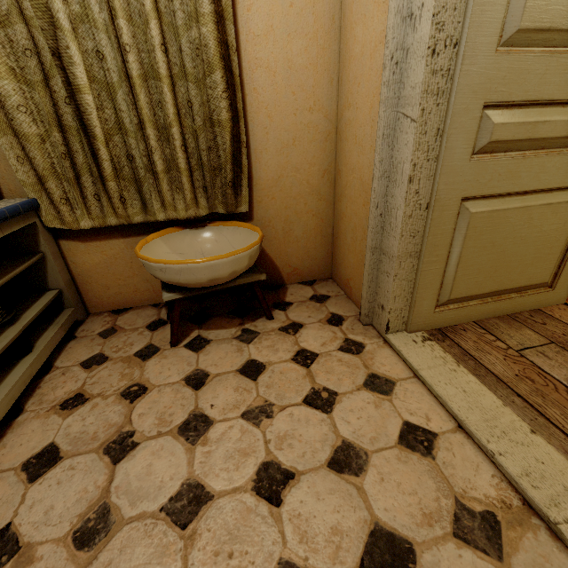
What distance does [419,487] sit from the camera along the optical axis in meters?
0.94

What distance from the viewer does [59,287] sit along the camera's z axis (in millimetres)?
1752

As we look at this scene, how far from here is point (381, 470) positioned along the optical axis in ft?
3.26

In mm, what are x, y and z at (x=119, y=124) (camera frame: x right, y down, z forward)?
(-875, -846, 1509)

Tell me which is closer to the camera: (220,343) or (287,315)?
(220,343)

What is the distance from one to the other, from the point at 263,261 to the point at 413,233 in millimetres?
1106

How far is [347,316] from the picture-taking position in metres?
1.84

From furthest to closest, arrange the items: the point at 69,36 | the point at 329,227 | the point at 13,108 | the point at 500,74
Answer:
the point at 329,227 > the point at 13,108 > the point at 69,36 > the point at 500,74

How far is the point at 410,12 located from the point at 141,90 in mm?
1262

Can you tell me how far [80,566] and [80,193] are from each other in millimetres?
1622

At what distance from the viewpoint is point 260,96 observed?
167cm

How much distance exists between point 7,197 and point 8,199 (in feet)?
0.23

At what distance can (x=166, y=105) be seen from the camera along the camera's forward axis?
1498 millimetres

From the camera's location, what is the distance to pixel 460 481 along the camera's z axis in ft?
3.13

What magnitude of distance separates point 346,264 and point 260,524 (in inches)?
59.9

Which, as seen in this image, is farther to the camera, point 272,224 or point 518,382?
point 272,224

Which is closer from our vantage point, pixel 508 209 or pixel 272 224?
pixel 508 209

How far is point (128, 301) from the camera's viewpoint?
2.04 m

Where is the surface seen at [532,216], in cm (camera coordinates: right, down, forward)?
(126, -34, 143)

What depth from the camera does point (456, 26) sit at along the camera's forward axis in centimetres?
101

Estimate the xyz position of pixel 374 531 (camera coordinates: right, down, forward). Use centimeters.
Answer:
(27, 74, 85)

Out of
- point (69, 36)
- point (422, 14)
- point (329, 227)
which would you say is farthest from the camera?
point (329, 227)

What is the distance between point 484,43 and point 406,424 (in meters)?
1.46
